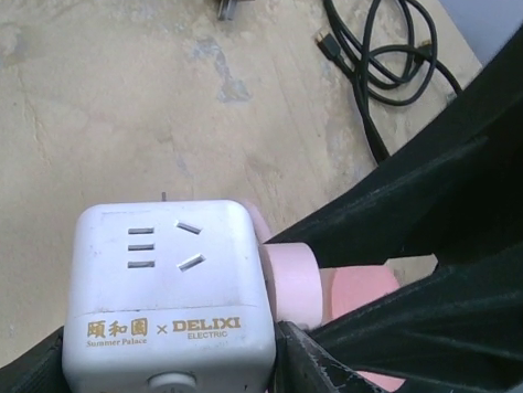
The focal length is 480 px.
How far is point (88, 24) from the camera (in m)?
0.307
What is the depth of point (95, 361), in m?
0.117
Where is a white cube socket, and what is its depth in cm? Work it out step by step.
Location: (169, 331)
Endpoints: (66, 323), (271, 311)
Apparent size = √((271 − 66)² + (323 − 311)²) = 205 px
True size ≈ 5.4 cm
Distance = focal length × true size / apparent size = 480 × 5.4 / 205 = 12.6 cm
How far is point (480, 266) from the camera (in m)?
0.130
